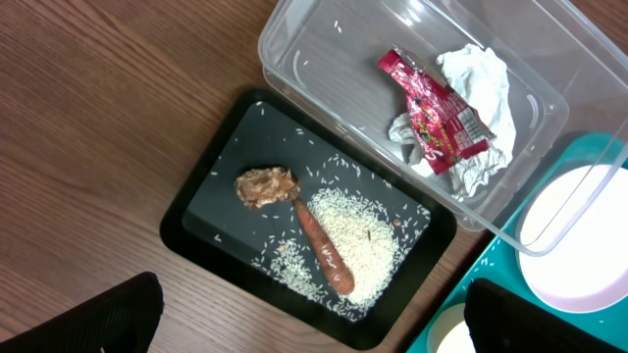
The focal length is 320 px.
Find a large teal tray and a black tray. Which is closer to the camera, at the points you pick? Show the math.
Large teal tray: pixel (496, 266), depth ≈ 40.0 cm
Black tray: pixel (206, 215), depth ≈ 35.2 cm
Compare the depths: 35.2 < 40.0
Answer: black tray
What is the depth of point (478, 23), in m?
0.342
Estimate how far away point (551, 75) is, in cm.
34.2
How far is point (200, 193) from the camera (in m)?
0.348
